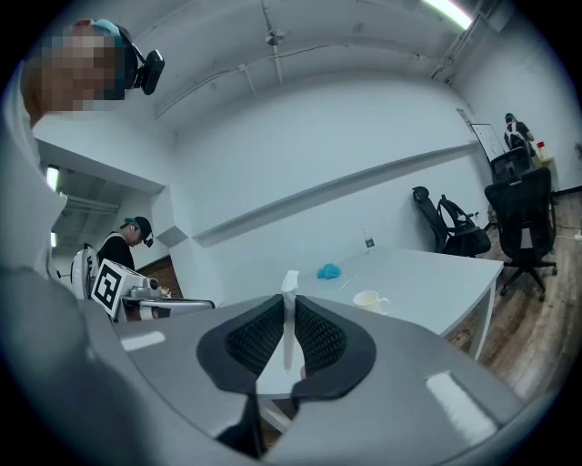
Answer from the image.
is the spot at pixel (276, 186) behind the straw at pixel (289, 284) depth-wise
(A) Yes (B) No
A
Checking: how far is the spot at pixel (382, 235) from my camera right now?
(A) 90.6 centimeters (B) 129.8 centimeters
B
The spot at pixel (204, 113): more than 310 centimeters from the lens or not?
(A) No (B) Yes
A
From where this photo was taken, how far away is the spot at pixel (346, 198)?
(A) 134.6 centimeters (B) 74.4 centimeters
A
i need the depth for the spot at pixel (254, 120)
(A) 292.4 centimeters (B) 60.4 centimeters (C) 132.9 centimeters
C
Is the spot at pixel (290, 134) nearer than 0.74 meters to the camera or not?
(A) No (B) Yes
A
